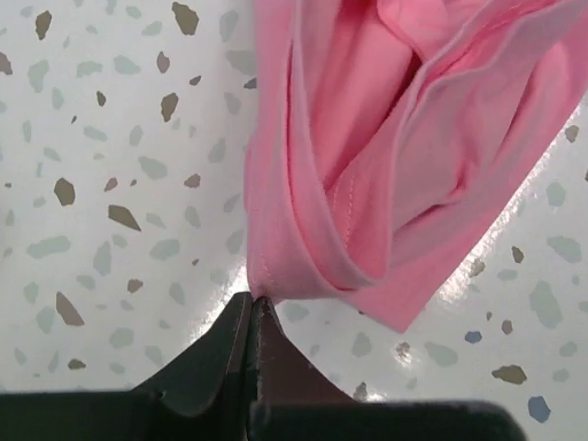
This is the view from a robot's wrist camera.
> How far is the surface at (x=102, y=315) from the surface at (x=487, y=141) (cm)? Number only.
25.6
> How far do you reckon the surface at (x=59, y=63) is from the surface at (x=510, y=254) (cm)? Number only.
31.7
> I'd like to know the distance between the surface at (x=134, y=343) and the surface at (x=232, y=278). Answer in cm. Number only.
7.9
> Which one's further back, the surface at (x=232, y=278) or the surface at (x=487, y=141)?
surface at (x=232, y=278)
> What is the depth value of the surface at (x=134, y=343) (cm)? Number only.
28.8
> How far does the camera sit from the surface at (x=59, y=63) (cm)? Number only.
29.7
